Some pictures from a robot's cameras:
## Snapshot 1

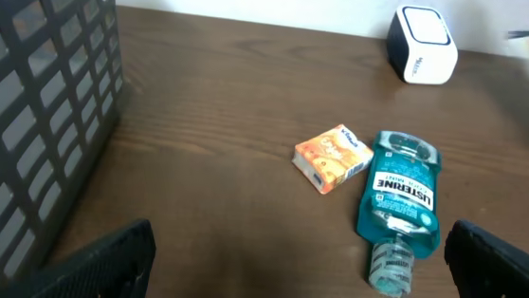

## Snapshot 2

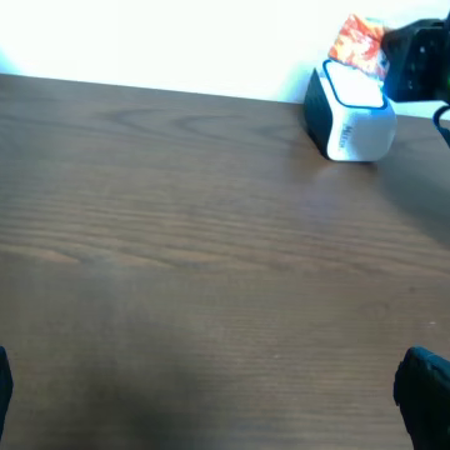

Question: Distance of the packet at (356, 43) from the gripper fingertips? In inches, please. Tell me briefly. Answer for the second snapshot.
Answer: My estimate: 17.4 in.

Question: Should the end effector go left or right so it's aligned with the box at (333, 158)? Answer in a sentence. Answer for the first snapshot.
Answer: Pretty sure it's right.

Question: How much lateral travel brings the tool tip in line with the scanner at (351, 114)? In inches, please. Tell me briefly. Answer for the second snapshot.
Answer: 6.8 in to the right.

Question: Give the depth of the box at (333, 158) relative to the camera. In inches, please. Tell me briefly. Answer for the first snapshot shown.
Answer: 12.3 in, roughly.

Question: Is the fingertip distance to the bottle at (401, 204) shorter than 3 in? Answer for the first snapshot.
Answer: No

